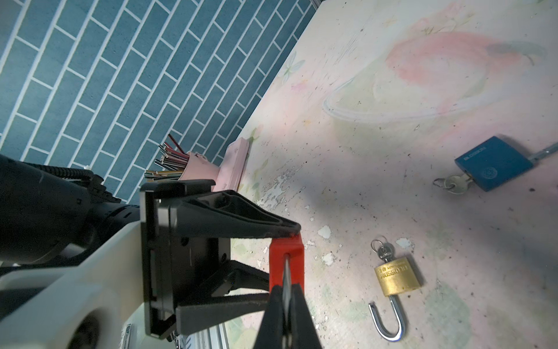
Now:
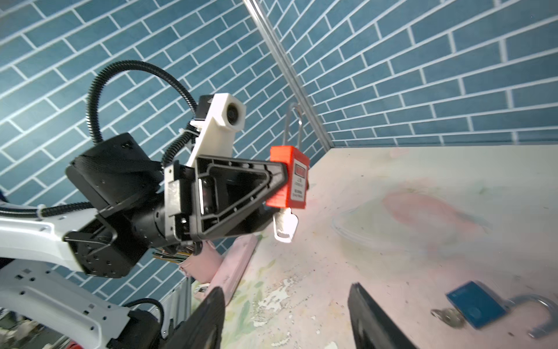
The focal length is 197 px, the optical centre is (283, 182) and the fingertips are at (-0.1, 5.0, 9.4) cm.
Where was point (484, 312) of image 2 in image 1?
[502, 171]
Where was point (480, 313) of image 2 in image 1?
[496, 172]
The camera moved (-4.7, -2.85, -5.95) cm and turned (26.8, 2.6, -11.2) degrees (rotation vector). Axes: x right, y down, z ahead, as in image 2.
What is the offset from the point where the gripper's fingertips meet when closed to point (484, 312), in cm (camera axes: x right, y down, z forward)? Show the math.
In image 1: (502, 171)
Lens distortion: small
Corrected for the turn = (502, 171) rotated by (-26.8, -2.6, 11.2) degrees = (501, 314)
Parallax in x = 501 − 484 = 17 px
Pixels from centre = 501 − 283 = 218 px
Depth = (focal length × move right − pixels from centre × move ahead) ÷ parallax = (197 × (-4.7) − 218 × (-5.95)) ÷ 17 = (-925.9 − (-1297.1)) ÷ 17 = 371.2 ÷ 17 = 21.8 cm
Right of the camera ≈ 22.4 cm
Down from the camera ≈ 13.5 cm
From the fingertips = (right, down, depth) − fingertips = (22.4, 13.5, 21.8) − (-0.1, 5.0, 9.4) = (22.5, 8.5, 12.4) cm
Between the fingers? no
